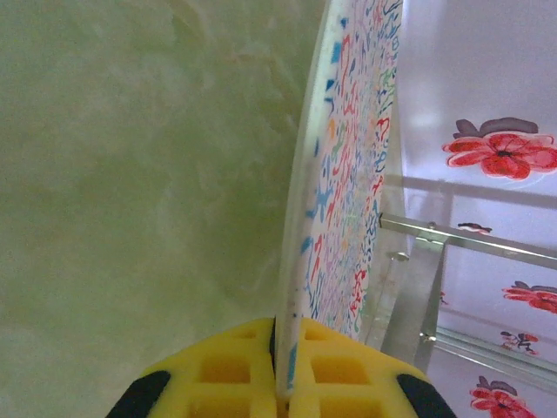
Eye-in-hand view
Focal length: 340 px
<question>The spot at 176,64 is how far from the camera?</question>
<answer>Estimated at 4.7 in.</answer>
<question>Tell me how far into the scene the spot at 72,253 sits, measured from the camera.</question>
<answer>About 3.9 in.</answer>
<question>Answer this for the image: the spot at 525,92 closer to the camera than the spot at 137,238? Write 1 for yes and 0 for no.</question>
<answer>0</answer>
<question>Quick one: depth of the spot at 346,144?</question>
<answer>The camera is 4.8 in from the spot at 346,144.</answer>
